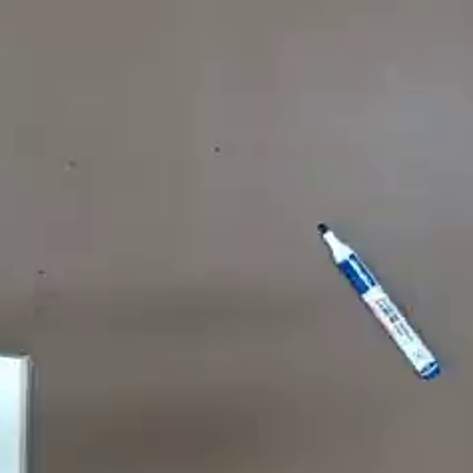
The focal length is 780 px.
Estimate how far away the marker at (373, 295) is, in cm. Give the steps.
Physical size ~ 13.7 cm
Edges: (320, 224), (434, 376)
Size in pixels = sqrt((434 - 320)**2 + (376 - 224)**2) = 190 px
Depth = focal length * physical size / size in pixels = 780 * 13.7 / 190 = 56.2 cm
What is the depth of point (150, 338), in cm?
56.4
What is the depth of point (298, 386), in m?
0.571
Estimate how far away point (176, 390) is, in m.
0.570
